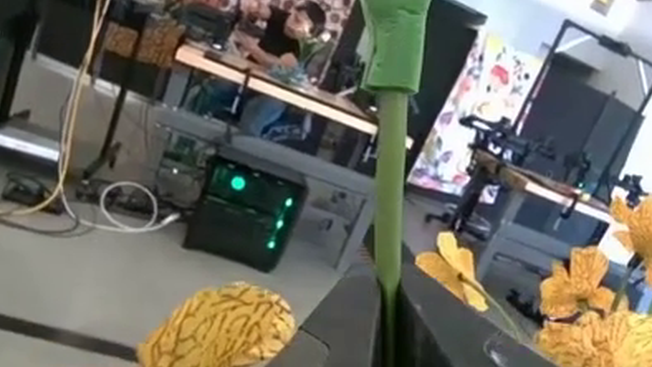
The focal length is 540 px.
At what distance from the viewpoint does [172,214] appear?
2.721 metres

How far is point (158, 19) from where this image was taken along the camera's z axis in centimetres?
272.1

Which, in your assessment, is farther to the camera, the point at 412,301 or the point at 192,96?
the point at 192,96

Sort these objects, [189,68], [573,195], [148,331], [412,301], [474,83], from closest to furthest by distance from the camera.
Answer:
1. [412,301]
2. [148,331]
3. [189,68]
4. [573,195]
5. [474,83]

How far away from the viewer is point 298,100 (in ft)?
8.205

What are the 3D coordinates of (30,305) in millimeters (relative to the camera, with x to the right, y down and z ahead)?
(-973, 401, 1760)

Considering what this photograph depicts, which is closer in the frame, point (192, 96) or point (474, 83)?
point (192, 96)

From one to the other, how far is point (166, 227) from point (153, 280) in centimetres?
52.1

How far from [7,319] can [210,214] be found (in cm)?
102.3

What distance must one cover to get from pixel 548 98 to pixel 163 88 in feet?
7.695

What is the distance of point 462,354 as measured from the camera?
67mm

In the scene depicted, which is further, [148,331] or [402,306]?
[148,331]

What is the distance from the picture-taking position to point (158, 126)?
107.67 inches

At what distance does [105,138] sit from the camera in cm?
289.8

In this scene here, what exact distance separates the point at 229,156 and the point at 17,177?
0.981 meters

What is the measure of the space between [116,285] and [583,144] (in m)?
2.911

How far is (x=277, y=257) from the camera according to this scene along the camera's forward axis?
2.589 meters

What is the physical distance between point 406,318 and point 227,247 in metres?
2.545

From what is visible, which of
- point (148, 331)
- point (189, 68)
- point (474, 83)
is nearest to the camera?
point (148, 331)

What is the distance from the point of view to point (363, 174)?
2.759 metres

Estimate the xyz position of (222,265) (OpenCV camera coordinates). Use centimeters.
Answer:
(-48.2, 38.4, 250.2)

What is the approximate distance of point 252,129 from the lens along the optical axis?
2737mm

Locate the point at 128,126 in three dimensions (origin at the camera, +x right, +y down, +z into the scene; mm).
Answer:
(-1077, -309, 2942)
